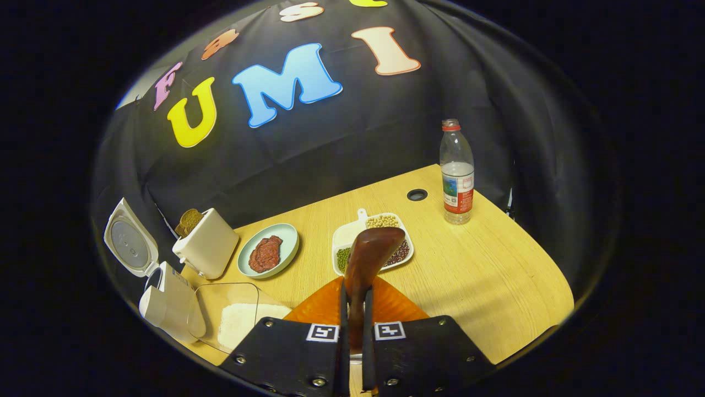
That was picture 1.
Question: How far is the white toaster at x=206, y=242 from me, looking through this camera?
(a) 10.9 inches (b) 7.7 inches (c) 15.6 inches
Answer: c

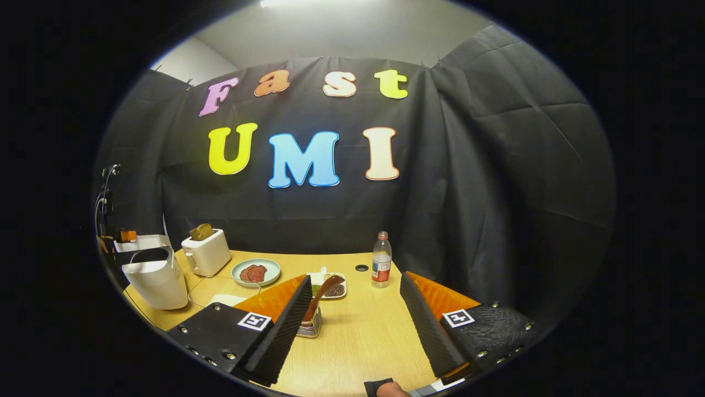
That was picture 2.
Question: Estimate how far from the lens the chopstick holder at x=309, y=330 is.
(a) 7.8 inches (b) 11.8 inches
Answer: b

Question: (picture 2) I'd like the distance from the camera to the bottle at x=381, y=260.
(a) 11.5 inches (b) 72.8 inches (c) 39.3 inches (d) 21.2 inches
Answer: d

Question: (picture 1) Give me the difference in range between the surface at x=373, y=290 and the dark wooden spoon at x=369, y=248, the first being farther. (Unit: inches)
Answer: 0.8 inches

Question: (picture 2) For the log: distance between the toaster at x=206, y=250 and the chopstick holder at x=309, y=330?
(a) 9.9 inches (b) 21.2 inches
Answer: b

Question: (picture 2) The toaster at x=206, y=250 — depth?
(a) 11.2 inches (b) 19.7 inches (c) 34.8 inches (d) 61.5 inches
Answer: b

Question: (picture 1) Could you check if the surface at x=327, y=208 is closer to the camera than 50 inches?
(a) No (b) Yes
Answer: b

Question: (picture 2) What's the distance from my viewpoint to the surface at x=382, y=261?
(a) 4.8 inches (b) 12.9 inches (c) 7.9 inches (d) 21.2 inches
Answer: d

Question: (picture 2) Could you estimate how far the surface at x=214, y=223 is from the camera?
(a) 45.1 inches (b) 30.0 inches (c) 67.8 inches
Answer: b

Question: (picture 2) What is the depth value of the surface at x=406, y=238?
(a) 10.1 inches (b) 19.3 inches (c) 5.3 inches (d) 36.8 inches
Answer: d

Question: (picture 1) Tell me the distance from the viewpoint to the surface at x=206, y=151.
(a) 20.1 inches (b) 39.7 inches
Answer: a

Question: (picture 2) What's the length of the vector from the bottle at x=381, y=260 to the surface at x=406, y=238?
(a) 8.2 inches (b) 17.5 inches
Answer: b

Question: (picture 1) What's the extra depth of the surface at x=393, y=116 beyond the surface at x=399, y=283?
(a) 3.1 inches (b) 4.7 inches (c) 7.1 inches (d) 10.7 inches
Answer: d

